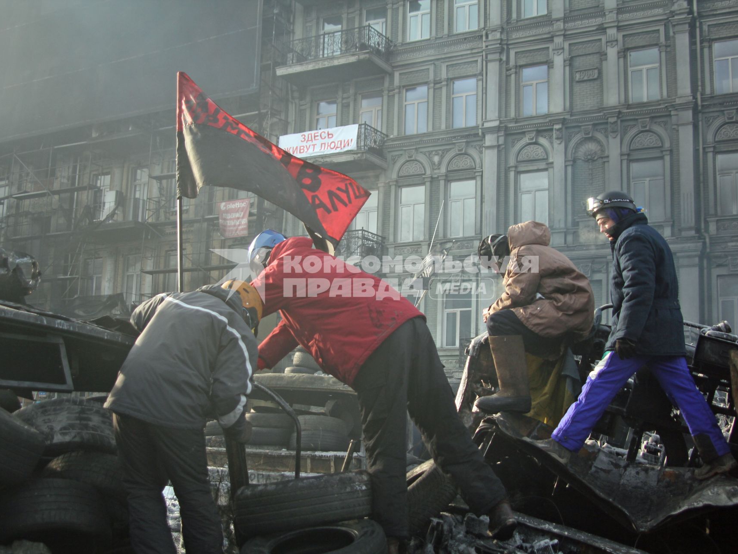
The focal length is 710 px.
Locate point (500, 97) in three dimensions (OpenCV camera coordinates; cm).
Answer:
(464, -634, 2496)

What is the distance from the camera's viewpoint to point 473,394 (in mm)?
5109

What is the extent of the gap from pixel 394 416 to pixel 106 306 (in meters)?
28.4

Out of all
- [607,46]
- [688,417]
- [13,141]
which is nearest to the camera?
[688,417]

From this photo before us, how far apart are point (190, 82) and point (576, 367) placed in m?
3.73

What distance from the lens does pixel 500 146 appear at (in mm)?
24664

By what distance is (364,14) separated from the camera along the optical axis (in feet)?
92.6

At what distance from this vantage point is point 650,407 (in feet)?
15.2

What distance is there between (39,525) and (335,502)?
1434 millimetres

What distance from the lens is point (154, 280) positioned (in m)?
30.9

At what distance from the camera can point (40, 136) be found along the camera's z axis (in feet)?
116

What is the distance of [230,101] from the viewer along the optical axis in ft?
99.8

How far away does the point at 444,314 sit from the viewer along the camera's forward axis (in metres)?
24.4

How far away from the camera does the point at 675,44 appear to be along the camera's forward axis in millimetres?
22683

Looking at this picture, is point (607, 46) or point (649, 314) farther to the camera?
point (607, 46)

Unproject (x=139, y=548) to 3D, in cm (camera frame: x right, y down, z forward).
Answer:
(-107, 127, 332)

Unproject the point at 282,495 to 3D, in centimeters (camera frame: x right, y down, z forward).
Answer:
(-45, 115, 372)

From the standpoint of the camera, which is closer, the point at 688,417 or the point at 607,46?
the point at 688,417

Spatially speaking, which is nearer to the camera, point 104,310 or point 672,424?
point 672,424

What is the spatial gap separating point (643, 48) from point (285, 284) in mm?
22853

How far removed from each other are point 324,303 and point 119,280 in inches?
1193

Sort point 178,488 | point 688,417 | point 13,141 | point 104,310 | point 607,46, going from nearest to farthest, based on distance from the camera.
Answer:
1. point 178,488
2. point 688,417
3. point 607,46
4. point 104,310
5. point 13,141

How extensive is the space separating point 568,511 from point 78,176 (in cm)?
3458
